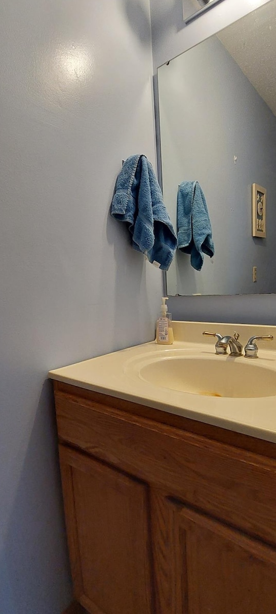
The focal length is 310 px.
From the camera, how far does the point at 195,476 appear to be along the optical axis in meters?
0.57

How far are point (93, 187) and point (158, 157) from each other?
1.48ft

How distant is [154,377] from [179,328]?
12.4 inches

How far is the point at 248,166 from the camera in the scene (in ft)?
3.52

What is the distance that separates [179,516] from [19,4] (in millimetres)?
1251

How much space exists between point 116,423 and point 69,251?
20.3 inches

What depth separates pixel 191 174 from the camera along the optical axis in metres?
1.23

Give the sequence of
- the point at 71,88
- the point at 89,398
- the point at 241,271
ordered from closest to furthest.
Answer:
the point at 89,398, the point at 71,88, the point at 241,271

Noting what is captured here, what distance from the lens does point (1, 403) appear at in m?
0.77

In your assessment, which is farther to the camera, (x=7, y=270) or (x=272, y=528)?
(x=7, y=270)

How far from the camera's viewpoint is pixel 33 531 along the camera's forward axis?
84cm

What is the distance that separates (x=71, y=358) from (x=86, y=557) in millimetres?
570

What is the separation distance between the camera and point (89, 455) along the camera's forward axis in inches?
31.3

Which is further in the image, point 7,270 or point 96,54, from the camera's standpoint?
point 96,54

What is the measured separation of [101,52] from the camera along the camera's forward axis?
3.42 ft

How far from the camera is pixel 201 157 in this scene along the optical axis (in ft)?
3.94

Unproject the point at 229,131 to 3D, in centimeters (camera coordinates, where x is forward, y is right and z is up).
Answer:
(112, 33, 63)

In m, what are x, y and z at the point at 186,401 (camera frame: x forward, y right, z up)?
(0.61, 0.10, -0.19)

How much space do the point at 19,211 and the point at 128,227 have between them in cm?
41

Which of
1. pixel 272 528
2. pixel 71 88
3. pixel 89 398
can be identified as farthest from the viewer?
pixel 71 88

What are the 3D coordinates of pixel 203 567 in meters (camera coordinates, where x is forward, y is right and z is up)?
(0.57, 0.13, -0.51)

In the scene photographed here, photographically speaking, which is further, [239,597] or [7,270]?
[7,270]

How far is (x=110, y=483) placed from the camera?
0.74 metres
